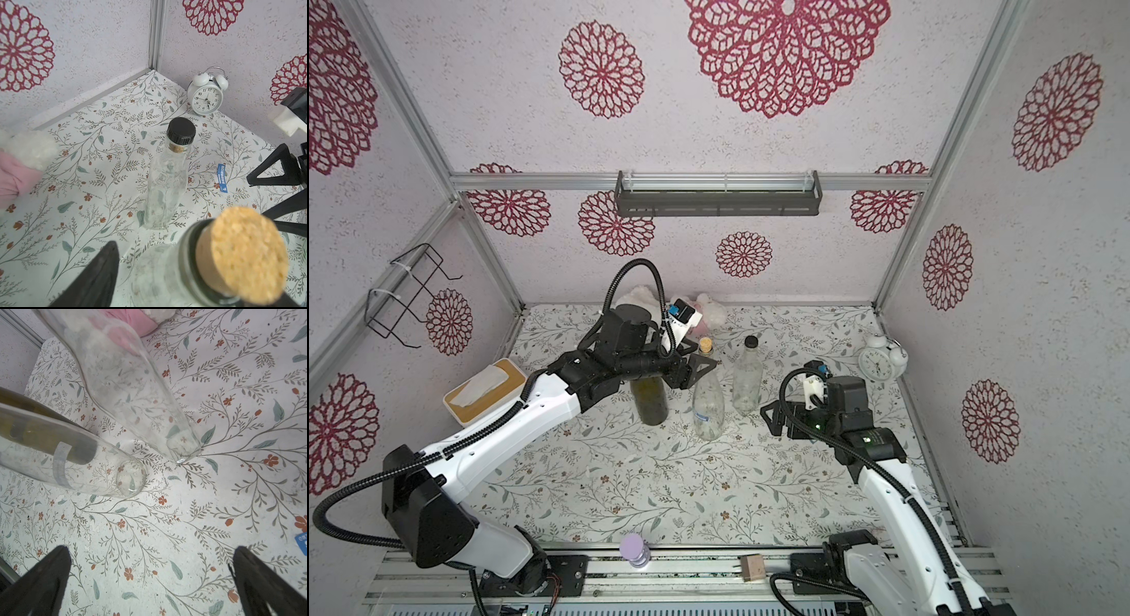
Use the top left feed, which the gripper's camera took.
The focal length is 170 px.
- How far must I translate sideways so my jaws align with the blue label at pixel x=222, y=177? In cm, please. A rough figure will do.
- 12 centimeters right, roughly.
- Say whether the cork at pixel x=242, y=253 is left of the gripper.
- nope
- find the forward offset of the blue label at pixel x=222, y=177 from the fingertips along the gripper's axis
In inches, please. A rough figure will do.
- 13 inches or so.
